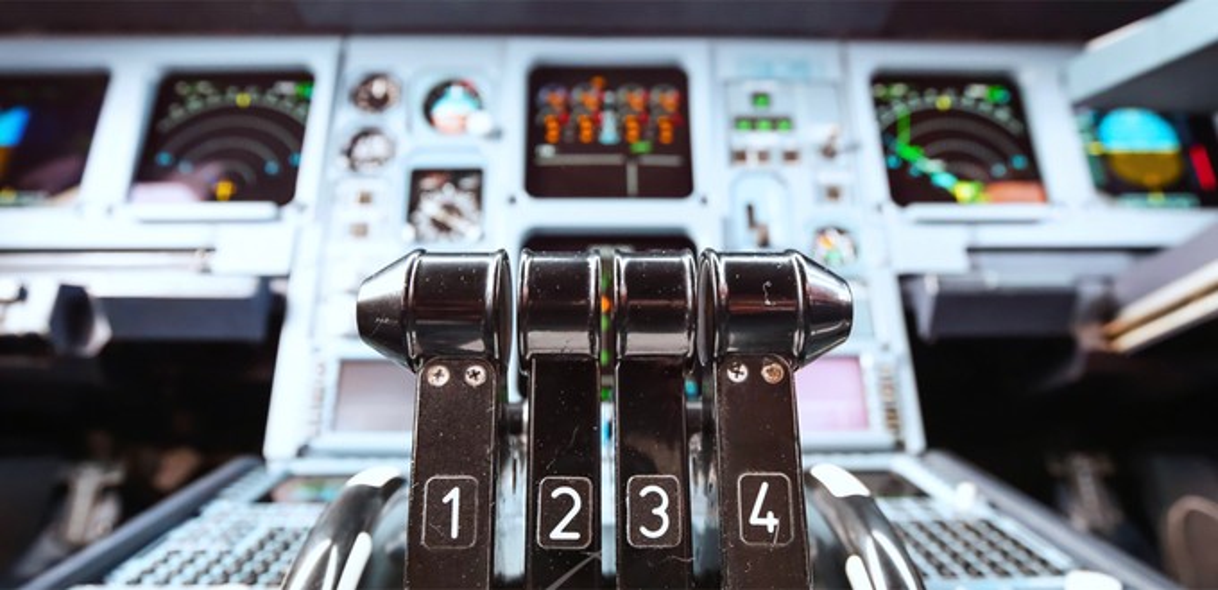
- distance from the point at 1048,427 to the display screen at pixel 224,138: 33.1 inches.
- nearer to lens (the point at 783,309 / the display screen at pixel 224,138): The point at 783,309.
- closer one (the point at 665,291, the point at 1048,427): The point at 665,291.
